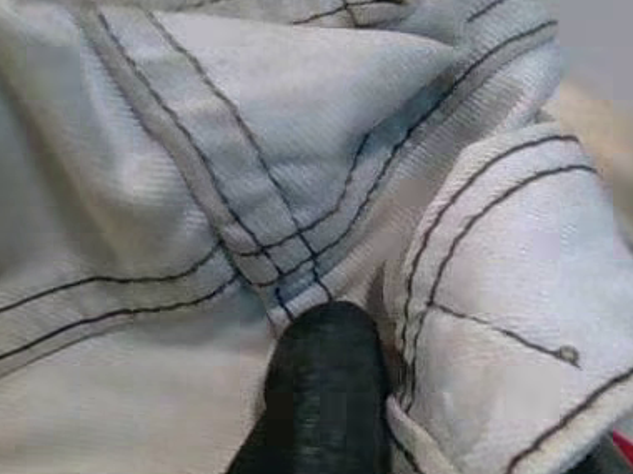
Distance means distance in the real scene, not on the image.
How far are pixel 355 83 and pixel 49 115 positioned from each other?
39mm

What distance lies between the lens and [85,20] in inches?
3.53

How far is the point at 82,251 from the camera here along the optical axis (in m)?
0.092

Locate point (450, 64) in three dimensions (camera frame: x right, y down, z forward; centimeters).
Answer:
(1.9, -2.4, 9.6)

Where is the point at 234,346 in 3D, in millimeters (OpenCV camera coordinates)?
(-12, 16, 97)

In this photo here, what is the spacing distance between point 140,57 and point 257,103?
16mm

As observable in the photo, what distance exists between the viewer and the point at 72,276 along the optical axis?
0.092m

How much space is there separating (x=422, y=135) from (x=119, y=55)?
0.042m

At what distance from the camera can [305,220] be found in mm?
95

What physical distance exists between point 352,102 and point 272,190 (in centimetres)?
1.6

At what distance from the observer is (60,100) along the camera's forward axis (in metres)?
0.086

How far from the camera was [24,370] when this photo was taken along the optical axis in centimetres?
8.8

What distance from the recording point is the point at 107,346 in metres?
0.093

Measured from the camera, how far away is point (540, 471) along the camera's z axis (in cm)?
5.2

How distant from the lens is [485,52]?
0.317 feet

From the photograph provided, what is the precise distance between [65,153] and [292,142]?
28mm

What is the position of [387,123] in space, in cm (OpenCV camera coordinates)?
(1.0, -1.6, 9.8)

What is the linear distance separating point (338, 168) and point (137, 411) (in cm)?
4.2
